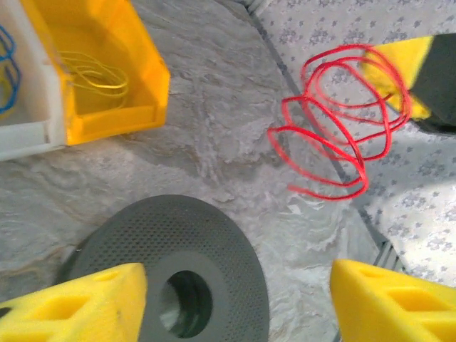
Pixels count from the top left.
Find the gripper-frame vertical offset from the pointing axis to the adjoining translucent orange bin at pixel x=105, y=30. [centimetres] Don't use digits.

up by eight centimetres

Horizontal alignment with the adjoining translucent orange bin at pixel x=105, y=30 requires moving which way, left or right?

left

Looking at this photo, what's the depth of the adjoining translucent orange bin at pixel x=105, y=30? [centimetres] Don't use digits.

thirty-six centimetres

